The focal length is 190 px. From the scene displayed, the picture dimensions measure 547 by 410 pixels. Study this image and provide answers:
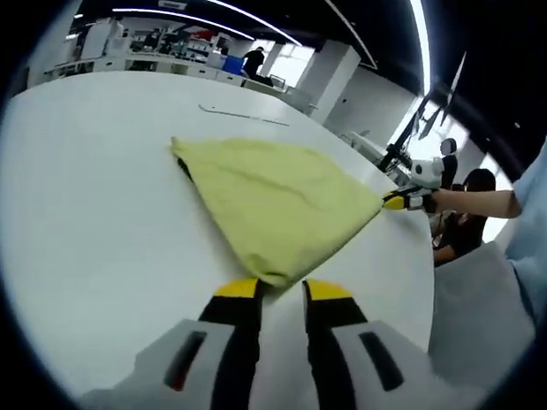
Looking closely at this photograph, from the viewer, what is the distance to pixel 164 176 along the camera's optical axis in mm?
162

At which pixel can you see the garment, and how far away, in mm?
[273,196], 205 mm

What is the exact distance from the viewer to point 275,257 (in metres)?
0.14

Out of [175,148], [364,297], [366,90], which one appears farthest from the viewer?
[366,90]

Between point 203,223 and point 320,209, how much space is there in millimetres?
143

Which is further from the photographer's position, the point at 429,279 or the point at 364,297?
the point at 429,279

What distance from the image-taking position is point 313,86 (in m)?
3.59

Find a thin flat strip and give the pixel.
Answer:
[224, 113]

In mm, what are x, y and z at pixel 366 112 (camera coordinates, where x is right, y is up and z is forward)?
(2373, 2379, 3937)

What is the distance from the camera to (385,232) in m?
0.28

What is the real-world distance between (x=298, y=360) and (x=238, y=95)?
784 mm

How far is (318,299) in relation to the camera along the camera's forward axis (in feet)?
0.29

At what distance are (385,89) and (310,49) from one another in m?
2.37

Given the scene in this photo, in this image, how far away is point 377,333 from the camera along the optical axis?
0.170 feet

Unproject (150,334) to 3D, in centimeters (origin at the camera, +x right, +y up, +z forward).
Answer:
(-6.8, -7.1, 6.6)

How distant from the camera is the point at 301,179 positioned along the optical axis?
0.27 metres

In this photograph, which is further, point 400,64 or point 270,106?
point 400,64

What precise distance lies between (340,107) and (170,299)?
5357mm

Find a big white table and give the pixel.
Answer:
[87, 215]

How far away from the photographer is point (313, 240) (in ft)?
0.58
